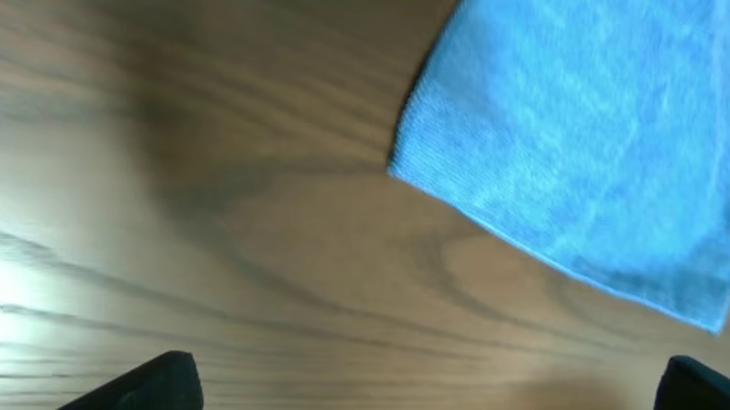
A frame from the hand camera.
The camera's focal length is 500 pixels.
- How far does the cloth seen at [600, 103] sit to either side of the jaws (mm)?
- Right 104 mm
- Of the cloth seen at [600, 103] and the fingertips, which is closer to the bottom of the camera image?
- The fingertips
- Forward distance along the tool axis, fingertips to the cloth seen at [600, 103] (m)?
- 0.216 m
